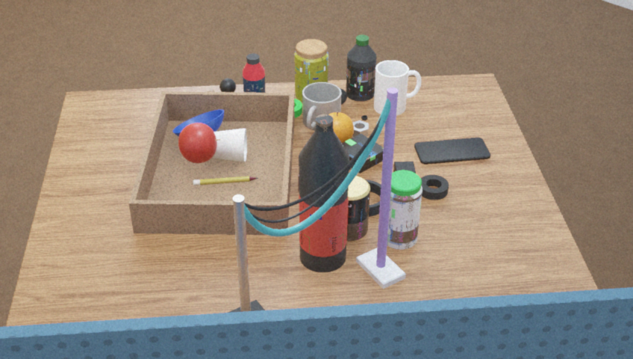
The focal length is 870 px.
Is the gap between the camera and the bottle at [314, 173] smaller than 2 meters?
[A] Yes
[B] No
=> [A] Yes
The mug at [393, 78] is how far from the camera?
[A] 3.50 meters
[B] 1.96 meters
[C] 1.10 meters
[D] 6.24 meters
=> [B] 1.96 meters
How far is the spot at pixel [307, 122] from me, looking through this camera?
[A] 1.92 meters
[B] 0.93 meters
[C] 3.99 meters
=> [A] 1.92 meters
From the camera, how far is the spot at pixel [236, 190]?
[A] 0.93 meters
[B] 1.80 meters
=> [B] 1.80 meters
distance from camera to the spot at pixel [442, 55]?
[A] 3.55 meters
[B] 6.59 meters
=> [A] 3.55 meters
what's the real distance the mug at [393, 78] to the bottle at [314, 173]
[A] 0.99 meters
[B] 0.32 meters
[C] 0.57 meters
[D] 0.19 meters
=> [C] 0.57 meters
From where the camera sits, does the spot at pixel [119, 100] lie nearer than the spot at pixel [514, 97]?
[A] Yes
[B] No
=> [A] Yes
